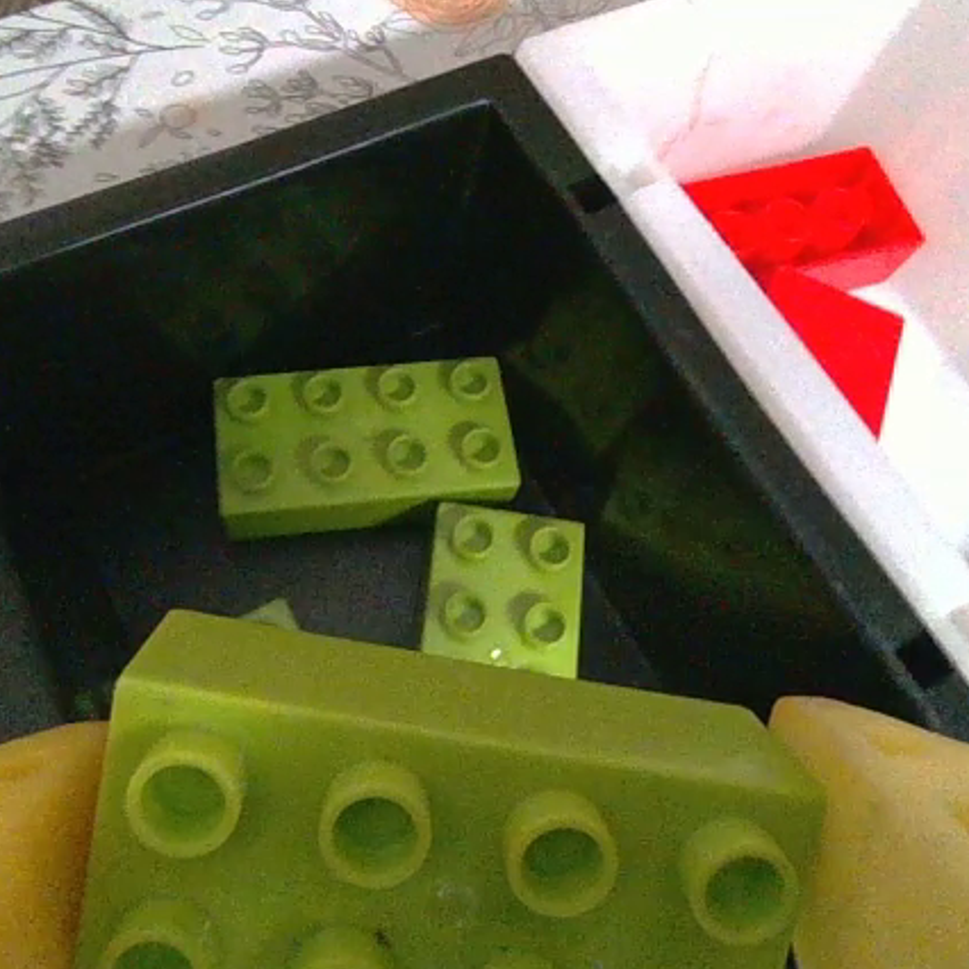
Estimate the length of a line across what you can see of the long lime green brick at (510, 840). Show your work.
Physical size ≈ 6.3 cm
Edge pixels: (100, 790), (813, 877)
Size in pixels = sqrt((813 - 100)^2 + (877 - 790)^2) = 718 px
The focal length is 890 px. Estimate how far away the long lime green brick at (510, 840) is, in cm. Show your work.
Depth = focal length * physical size / size in pixels = 890 * 6.3 / 718 = 7.8 cm
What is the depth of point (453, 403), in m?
0.195
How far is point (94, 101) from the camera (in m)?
0.248
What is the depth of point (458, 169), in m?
0.169
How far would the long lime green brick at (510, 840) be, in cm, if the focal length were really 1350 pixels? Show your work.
Depth = focal length * physical size / size in pixels = 1350 * 6.3 / 718 = 11.8 cm
